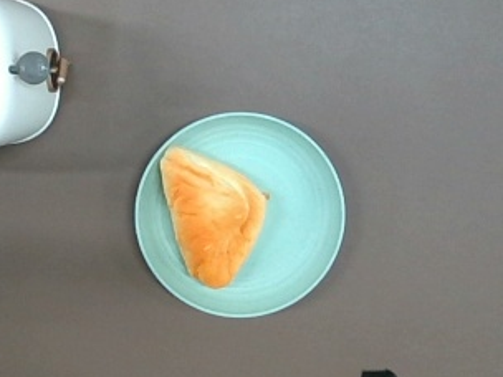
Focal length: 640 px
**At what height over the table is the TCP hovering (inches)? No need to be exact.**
The drop is 19 inches.

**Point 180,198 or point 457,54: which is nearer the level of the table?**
Point 457,54 is lower.

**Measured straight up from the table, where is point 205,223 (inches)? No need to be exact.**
It's 2 inches up.

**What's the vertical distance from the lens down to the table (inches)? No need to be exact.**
It's 24 inches up.

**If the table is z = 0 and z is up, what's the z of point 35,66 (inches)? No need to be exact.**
Its height is 5 inches.

